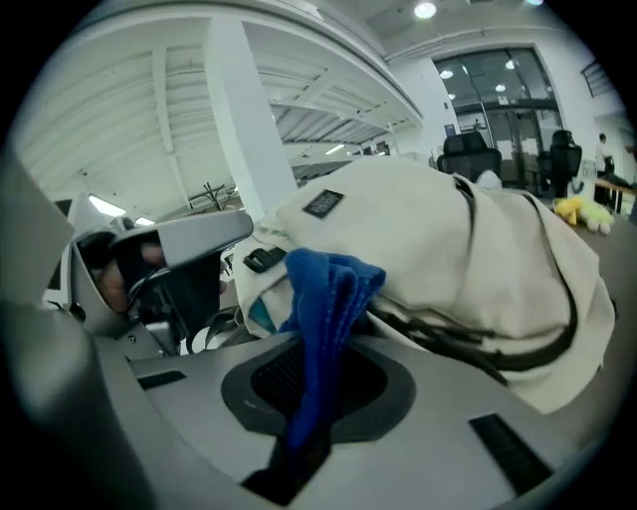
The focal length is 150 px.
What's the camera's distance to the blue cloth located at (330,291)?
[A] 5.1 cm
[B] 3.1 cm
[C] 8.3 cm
C
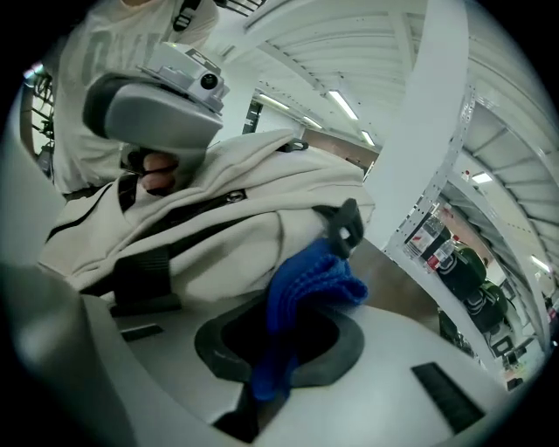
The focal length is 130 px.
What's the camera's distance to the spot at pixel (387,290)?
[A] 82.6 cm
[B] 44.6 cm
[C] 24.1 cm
C
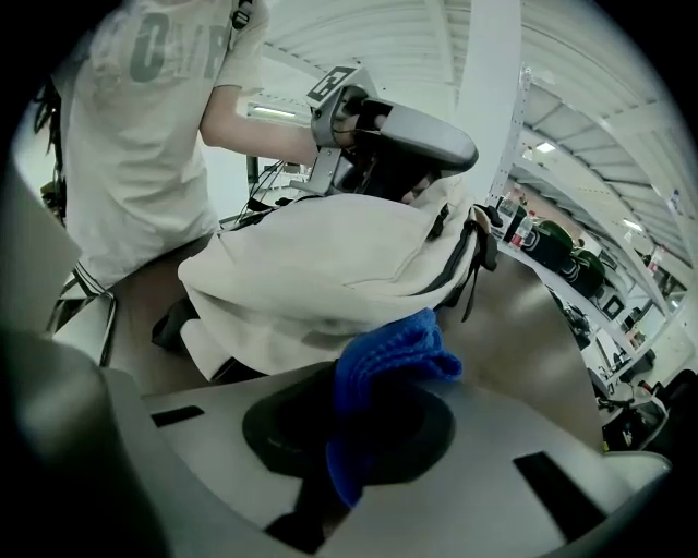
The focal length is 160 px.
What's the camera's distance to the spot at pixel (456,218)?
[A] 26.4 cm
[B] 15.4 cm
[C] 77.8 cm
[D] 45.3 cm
B
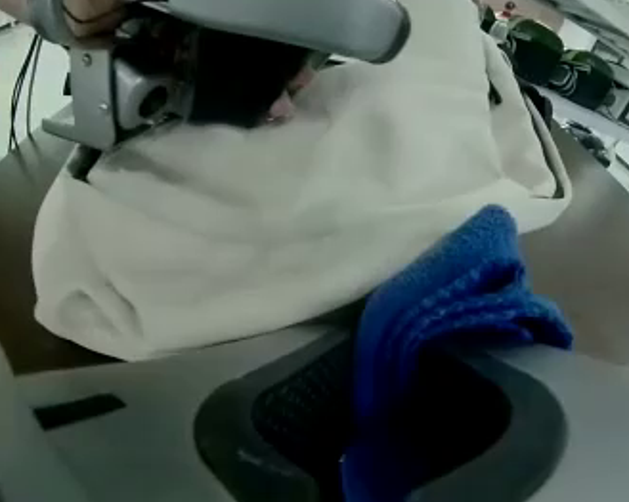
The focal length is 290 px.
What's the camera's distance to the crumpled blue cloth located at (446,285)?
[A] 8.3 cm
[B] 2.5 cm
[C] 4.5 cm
A
